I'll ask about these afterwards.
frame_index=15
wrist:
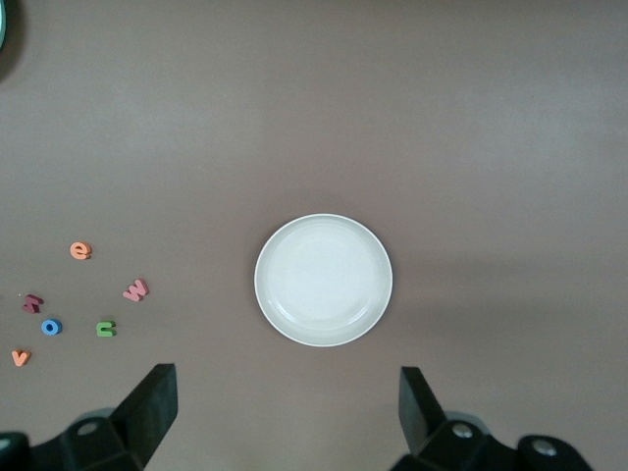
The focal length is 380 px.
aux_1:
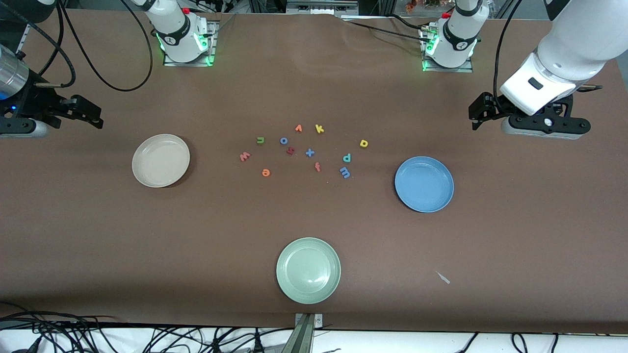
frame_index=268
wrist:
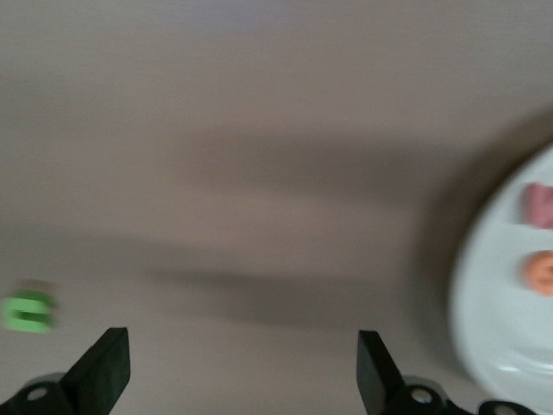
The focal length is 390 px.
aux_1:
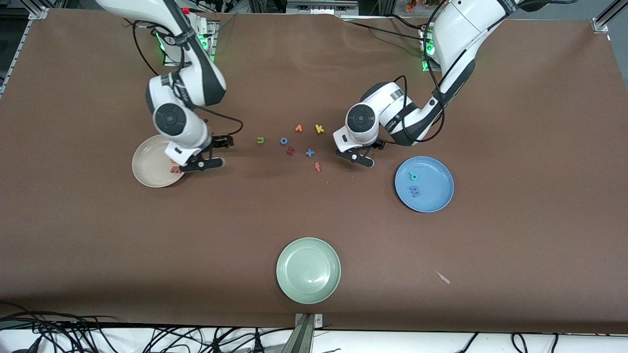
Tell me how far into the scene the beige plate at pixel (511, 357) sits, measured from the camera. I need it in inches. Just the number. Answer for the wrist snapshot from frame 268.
9.7
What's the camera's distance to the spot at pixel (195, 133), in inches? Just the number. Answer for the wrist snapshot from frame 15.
21.2
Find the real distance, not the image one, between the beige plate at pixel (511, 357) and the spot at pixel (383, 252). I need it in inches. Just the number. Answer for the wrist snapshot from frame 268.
4.4
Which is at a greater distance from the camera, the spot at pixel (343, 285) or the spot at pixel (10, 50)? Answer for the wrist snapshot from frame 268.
spot at pixel (343, 285)
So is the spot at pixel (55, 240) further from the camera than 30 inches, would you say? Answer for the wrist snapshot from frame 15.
no
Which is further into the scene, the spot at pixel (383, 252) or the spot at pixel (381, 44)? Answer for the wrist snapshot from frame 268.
spot at pixel (383, 252)
